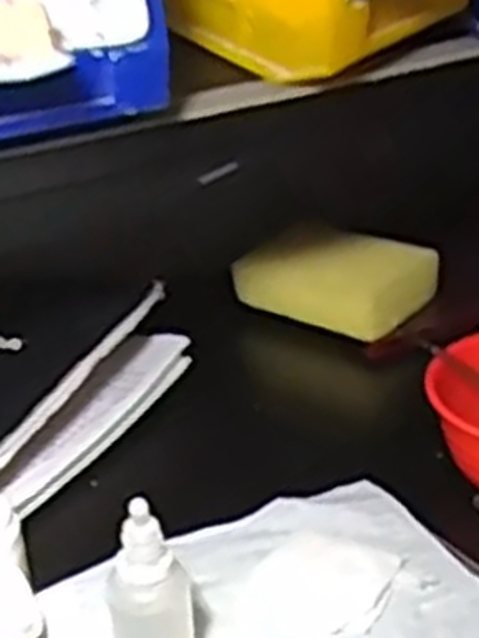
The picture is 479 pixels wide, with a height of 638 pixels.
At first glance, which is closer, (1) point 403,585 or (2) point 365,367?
(1) point 403,585

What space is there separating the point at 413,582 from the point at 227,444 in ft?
0.565

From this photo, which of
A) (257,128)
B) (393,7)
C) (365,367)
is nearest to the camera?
(393,7)

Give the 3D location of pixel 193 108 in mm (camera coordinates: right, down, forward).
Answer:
(-19, -86, 495)

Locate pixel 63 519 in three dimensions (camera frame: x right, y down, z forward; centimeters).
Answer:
(-8.3, 9.5, 54.5)

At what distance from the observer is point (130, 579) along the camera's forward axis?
40.9 cm

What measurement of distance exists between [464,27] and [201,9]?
127mm

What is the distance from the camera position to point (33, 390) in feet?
1.863

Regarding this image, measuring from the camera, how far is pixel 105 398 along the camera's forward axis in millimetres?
605

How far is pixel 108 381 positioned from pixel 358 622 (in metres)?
0.222

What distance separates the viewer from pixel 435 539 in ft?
1.610

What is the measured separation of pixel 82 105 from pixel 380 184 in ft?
1.034

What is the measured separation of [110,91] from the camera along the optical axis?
44.7cm

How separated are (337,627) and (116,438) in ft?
0.605

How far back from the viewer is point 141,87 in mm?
450

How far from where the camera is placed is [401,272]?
0.688 metres

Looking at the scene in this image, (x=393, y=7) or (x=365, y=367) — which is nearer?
(x=393, y=7)

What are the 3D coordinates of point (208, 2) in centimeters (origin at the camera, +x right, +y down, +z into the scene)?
(-1.4, -13.6, 52.7)

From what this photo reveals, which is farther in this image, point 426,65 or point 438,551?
point 426,65

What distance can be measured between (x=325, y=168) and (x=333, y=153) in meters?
0.010

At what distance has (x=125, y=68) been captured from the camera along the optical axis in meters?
0.445

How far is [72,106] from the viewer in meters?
0.443

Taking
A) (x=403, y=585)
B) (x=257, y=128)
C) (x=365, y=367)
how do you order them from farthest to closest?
1. (x=257, y=128)
2. (x=365, y=367)
3. (x=403, y=585)
